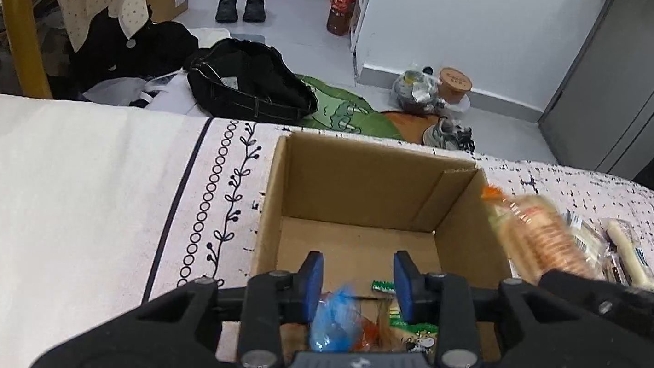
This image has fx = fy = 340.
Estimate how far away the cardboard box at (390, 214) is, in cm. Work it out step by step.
True size ≈ 13.7 cm
Edge pixels: (373, 320), (402, 149)
Apparent size = √((402 - 373)² + (320 - 149)²) = 173 px
Distance from the camera = focal length × true size / apparent size = 340 × 13.7 / 173 = 26.9 cm
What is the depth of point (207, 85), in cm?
80.7
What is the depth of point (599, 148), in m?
1.136
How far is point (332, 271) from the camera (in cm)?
27.6
